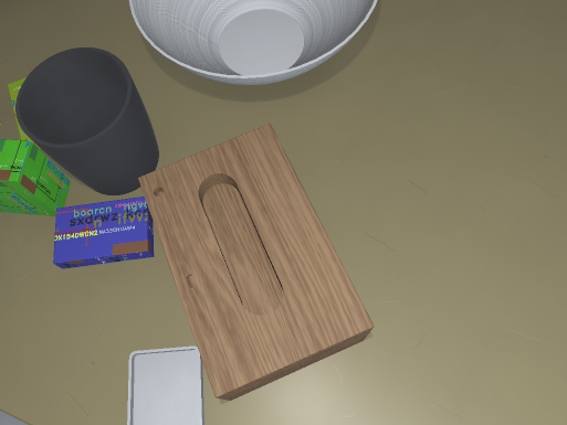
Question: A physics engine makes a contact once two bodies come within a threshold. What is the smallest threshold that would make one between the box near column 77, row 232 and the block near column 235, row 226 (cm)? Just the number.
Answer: 0.9

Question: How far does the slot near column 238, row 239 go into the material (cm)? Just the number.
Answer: 2.0

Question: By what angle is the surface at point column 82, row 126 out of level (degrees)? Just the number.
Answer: 84

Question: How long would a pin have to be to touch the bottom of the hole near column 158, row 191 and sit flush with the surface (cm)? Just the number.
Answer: 0.9

